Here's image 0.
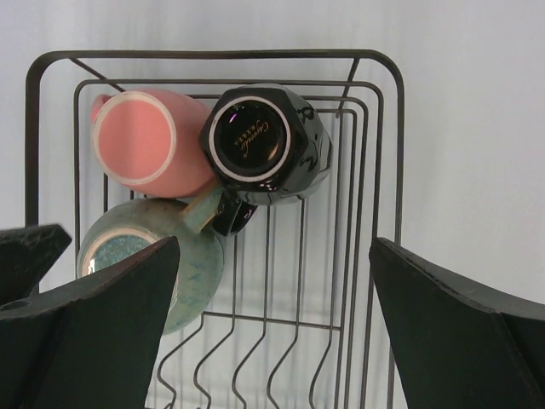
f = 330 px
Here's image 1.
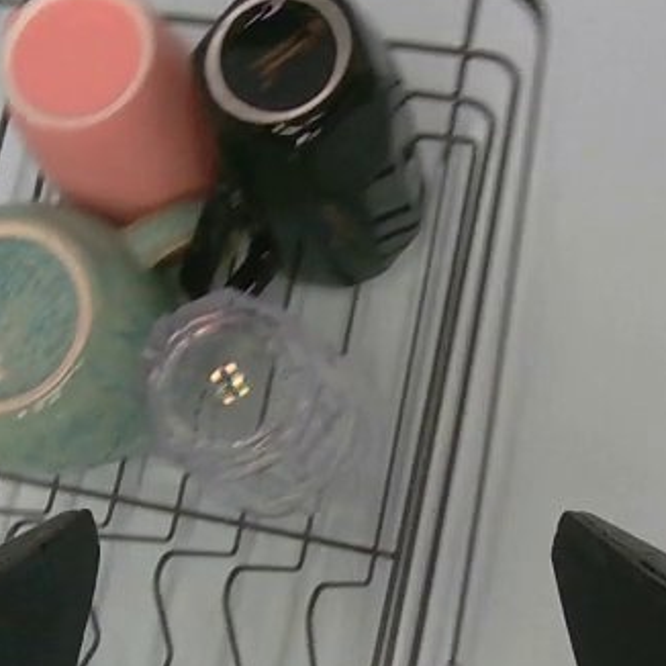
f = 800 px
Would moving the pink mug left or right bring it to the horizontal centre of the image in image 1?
right

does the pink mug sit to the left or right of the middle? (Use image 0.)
left

